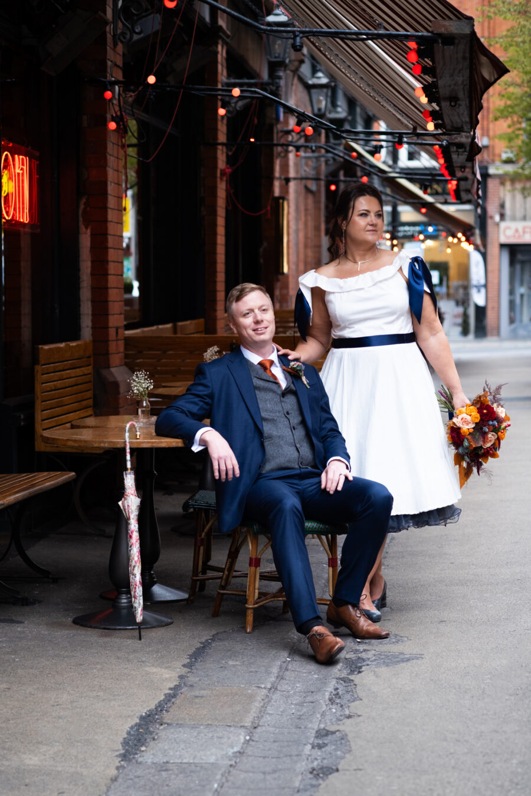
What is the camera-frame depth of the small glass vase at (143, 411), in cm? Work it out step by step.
Edge pixels: (144, 397), (144, 425)
Real size parallel to the image plane ≈ 15.0 cm
Apparent size = 425 - 397 = 28 px
Focal length ≈ 1100 px
Depth = focal length · real size / apparent size = 1100 · 15.0 / 28 = 589.3 cm
